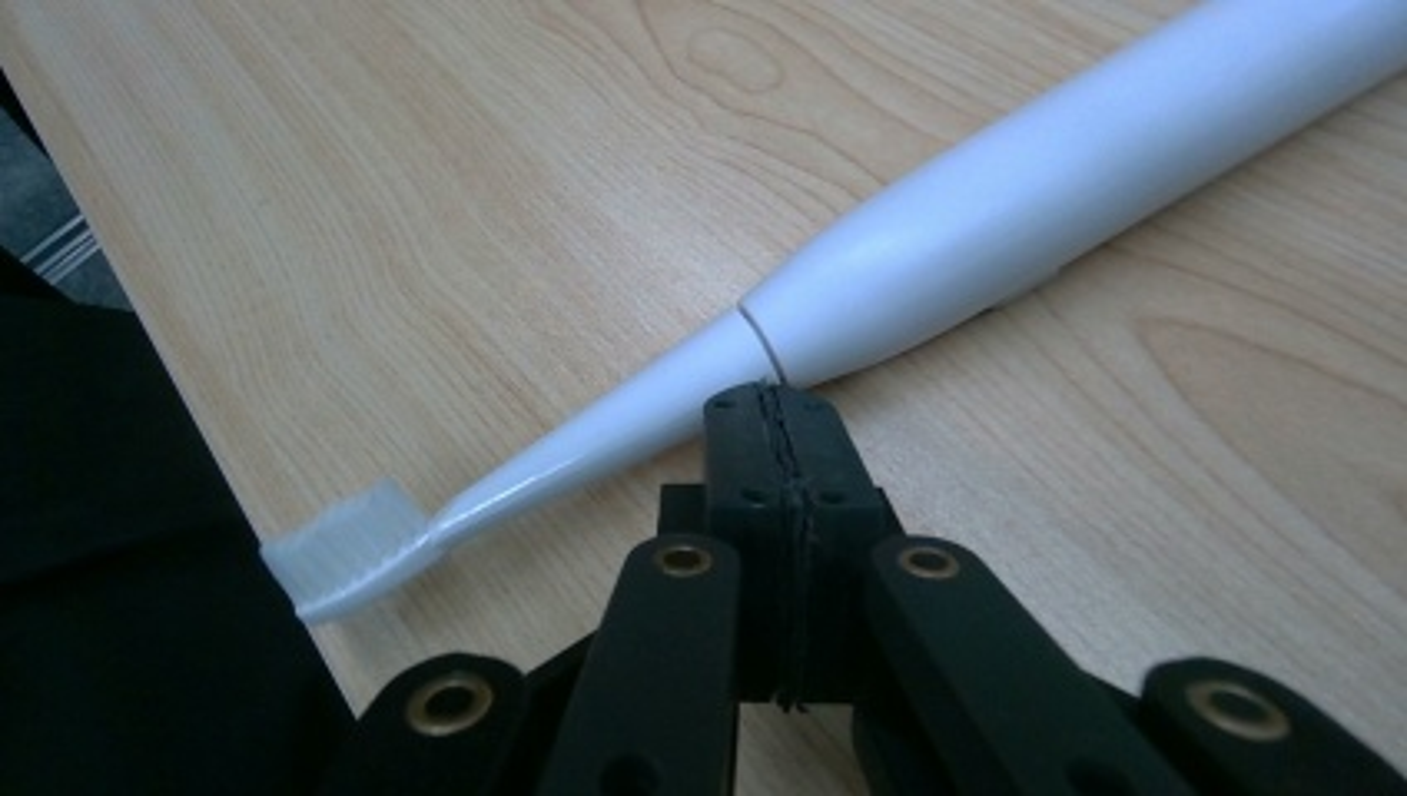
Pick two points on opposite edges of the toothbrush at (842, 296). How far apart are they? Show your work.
Physical size ≈ 2.2 cm
Endpoints: (812, 243), (880, 361)
Apparent size = √((880 - 812)² + (361 - 243)²) = 136 px
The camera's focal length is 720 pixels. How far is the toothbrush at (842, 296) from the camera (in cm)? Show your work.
Distance = focal length × physical size / apparent size = 720 × 2.2 / 136 = 11.6 cm
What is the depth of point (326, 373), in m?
0.142
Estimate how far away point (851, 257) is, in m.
0.112
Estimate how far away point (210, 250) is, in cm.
16.1
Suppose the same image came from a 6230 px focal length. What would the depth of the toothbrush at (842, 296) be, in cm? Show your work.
Distance = focal length × physical size / apparent size = 6230 × 2.2 / 136 = 100.8 cm
